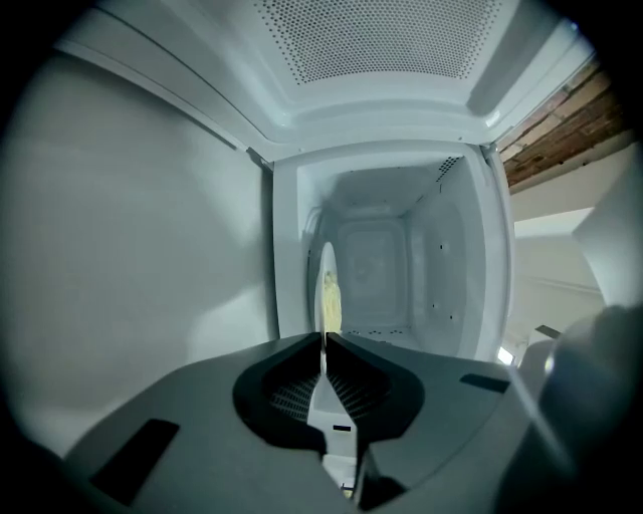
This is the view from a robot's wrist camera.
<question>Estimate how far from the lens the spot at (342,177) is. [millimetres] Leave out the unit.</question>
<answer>180</answer>
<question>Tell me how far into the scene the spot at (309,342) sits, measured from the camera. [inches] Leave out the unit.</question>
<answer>3.5</answer>
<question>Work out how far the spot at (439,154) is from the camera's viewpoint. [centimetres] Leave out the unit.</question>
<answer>11.6</answer>
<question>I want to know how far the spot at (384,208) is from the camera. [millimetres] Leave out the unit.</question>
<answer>315</answer>
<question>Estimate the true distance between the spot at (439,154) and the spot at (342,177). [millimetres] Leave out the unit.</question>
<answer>116</answer>
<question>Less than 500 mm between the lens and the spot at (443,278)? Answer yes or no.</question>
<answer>yes</answer>
